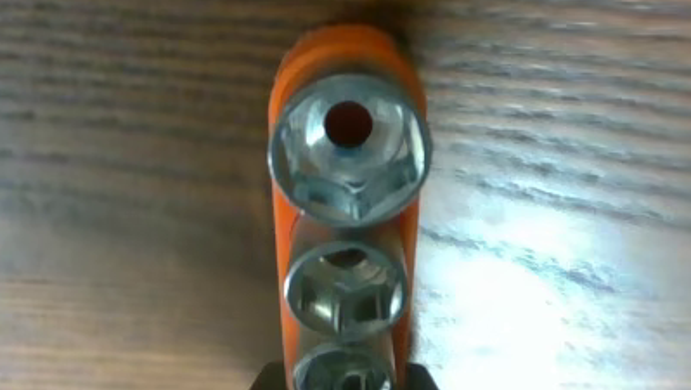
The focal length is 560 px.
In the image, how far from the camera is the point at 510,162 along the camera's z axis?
0.080 m

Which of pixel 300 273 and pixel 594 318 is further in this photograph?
pixel 594 318

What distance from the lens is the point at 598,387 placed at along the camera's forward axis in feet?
0.336

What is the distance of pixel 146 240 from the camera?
3.42 inches

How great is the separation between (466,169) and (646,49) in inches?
1.09

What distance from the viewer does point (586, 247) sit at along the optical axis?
8.7cm

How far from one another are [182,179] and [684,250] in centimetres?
7.8

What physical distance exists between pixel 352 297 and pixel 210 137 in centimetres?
3.0

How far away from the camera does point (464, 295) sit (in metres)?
0.092

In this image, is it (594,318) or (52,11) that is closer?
(52,11)

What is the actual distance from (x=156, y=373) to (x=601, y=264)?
0.257 feet

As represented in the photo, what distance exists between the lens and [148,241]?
0.087 meters

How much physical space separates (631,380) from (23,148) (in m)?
0.108

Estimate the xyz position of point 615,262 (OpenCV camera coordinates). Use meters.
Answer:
(0.043, 0.011, 0.089)

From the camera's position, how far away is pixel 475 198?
83mm

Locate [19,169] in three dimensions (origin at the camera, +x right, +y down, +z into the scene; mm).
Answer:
(-47, -4, 81)

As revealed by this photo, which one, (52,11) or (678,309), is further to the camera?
(678,309)

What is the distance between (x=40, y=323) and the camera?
9.5cm

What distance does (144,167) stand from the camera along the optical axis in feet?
0.264

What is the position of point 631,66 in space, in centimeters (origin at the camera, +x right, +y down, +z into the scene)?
(3.8, -1.7, 7.3)

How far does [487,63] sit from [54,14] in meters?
0.056
